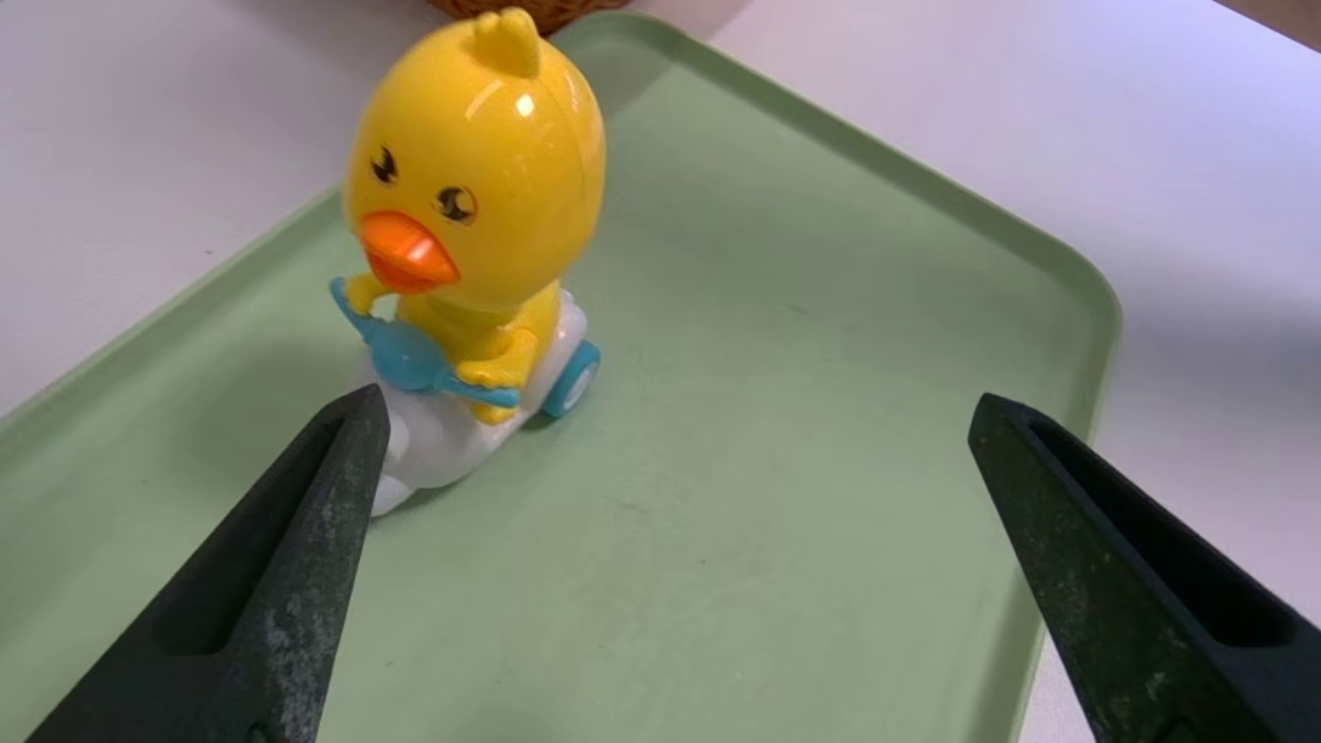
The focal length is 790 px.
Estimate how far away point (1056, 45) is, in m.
0.47
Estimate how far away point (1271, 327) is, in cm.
35.8
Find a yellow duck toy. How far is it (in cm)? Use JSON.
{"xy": [479, 150], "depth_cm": 14.4}
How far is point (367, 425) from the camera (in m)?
0.11
